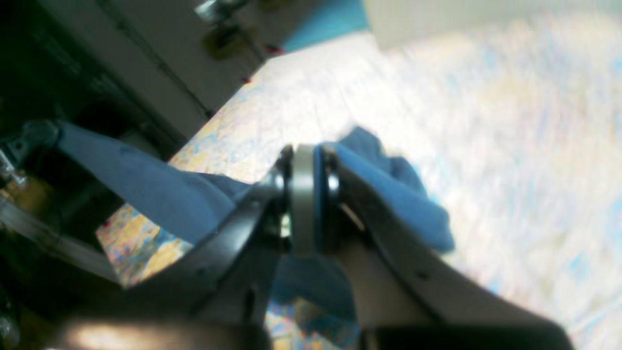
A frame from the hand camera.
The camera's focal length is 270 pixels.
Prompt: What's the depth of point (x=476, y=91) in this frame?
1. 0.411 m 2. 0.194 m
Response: 1.

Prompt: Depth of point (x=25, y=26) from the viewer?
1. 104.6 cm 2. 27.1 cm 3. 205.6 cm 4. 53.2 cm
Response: 3.

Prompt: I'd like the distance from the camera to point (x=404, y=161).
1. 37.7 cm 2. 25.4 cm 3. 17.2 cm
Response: 1.

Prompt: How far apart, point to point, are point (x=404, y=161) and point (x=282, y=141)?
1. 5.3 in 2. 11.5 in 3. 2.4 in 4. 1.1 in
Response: 2.

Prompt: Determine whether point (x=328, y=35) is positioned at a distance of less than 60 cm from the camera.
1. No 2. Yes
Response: 1.

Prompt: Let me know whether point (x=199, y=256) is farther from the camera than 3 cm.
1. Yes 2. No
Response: 1.

